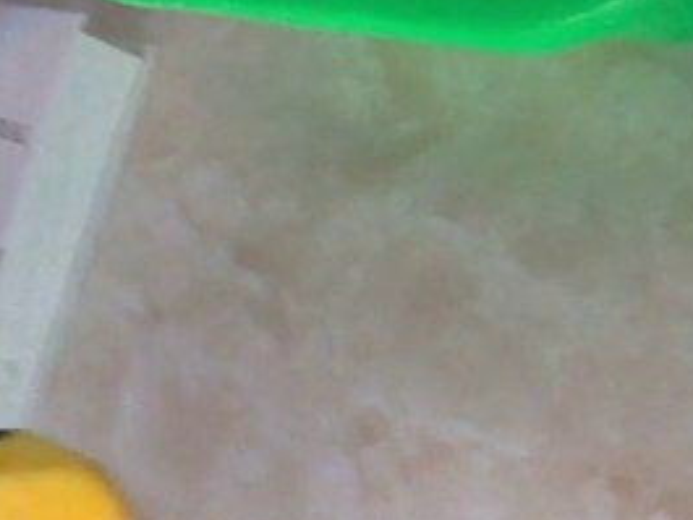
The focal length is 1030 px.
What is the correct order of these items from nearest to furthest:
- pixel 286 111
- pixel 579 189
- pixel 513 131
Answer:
pixel 579 189 → pixel 513 131 → pixel 286 111

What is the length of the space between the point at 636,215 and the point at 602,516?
0.088m

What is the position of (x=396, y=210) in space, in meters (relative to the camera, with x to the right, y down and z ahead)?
(0.018, -0.018, 0.363)

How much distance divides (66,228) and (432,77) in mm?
183

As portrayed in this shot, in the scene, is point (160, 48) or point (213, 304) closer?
point (213, 304)

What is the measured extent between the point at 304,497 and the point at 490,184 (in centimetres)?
12.5

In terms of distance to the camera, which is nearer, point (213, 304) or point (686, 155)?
point (686, 155)

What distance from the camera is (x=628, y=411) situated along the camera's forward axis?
291mm

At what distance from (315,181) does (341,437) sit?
3.80 inches

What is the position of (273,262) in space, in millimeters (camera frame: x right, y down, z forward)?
(-26, 1, 396)

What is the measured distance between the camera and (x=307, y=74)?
0.406 metres

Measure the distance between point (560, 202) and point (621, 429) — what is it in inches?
2.90

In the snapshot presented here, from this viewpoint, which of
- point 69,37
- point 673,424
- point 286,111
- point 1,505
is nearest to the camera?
point 1,505

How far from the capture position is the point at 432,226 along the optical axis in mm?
351

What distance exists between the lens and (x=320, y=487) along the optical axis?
0.359 meters

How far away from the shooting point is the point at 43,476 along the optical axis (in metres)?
0.208

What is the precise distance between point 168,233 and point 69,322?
6.6cm

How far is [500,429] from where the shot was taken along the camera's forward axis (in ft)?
1.042

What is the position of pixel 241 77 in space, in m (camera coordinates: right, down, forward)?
(-0.042, -0.075, 0.430)

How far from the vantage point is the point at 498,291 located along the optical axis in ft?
1.078

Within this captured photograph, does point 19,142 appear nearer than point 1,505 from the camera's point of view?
No

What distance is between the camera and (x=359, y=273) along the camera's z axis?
1.207 feet

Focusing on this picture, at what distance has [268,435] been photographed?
38.0 cm
